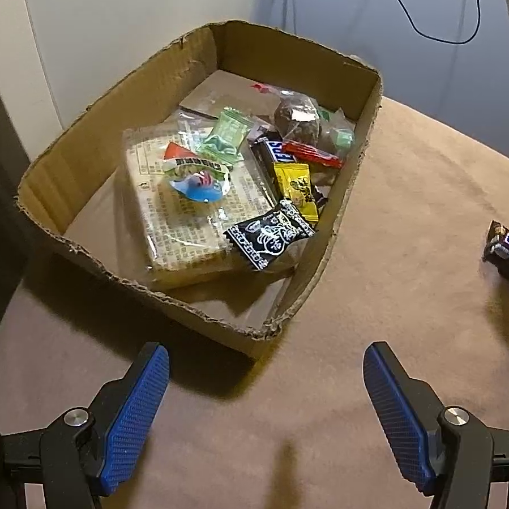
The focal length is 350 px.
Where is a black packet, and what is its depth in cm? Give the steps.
Pixel: (270, 237)
Edges: (258, 216), (283, 252)
Size in the image = √((283 − 258)² + (252 − 216)²) = 44 px
Actual size ≈ 2.4 cm
Distance = focal length × actual size ÷ size in the image = 350 × 2.4 ÷ 44 = 19.1 cm
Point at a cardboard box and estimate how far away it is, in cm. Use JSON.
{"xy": [330, 220], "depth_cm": 19.6}
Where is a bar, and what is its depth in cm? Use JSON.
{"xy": [508, 244], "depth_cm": 25.0}
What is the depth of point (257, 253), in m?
0.19
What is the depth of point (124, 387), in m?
0.09
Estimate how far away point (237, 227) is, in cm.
19.1
